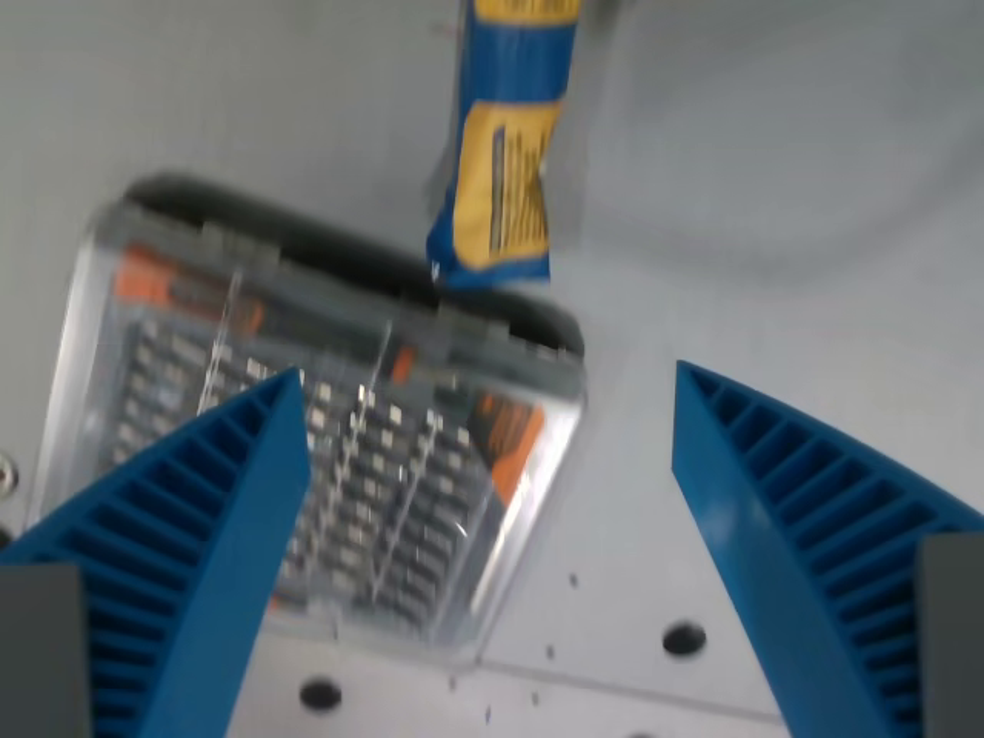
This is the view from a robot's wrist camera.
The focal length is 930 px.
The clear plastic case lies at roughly 324 mm from the camera.
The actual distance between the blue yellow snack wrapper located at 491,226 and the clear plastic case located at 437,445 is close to 83 mm.
